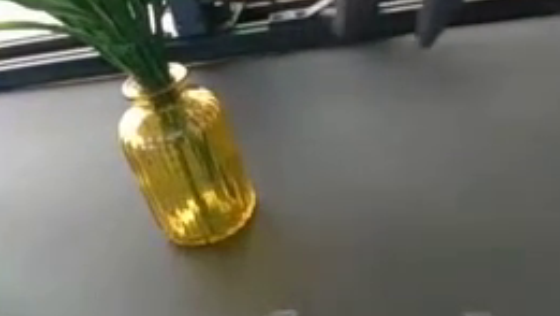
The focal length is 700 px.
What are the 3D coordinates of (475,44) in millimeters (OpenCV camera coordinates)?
(151, -87, 539)

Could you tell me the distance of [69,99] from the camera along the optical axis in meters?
0.635

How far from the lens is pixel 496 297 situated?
32.5cm

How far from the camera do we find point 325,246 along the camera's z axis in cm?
38.7

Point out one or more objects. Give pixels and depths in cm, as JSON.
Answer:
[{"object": "yellow vase", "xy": [189, 155], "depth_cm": 37.8}]

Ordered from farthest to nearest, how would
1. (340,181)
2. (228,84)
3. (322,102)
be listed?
(228,84)
(322,102)
(340,181)

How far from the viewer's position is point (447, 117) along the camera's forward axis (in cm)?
46.5

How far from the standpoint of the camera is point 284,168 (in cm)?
46.1

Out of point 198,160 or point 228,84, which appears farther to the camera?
point 228,84

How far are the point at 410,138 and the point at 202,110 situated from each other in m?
0.144

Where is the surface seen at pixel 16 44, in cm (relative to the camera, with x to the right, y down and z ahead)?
(-26.3, -11.2, 72.8)

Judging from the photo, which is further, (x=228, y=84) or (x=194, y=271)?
(x=228, y=84)

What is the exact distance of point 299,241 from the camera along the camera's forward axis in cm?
39.6

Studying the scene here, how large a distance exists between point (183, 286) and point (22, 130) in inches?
11.41

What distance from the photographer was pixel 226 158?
400mm

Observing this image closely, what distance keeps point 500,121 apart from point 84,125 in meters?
0.331

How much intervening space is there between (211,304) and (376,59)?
267 millimetres

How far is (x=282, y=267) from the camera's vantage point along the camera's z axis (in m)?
0.382
